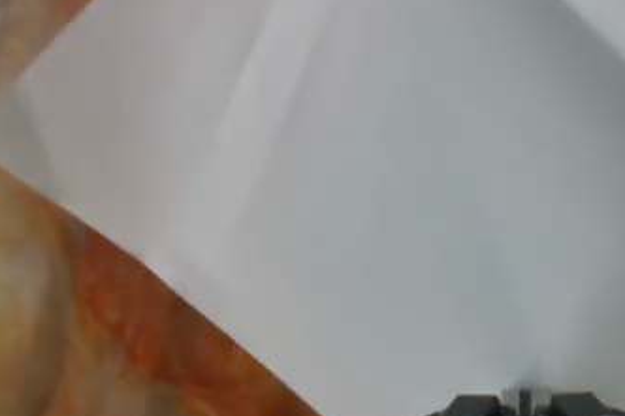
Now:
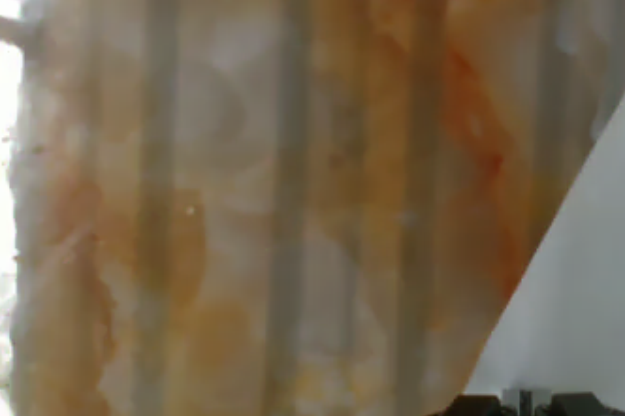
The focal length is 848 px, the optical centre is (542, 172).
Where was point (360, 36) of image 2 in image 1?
out of view
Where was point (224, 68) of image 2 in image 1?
out of view
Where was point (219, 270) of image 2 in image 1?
out of view
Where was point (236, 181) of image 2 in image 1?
out of view
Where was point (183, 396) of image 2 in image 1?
out of view
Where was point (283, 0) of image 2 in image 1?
out of view
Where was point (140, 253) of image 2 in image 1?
out of view
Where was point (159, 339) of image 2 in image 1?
out of view
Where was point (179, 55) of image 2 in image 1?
out of view
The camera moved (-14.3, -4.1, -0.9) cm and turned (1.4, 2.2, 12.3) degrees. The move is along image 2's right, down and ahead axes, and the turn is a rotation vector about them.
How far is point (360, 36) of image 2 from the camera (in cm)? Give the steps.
Match in image 1: out of view, so can't triangulate
Depth by eye ≈ 26.0 cm
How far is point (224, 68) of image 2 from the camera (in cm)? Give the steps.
Match in image 1: out of view, so can't triangulate
Depth by eye ≈ 25.8 cm
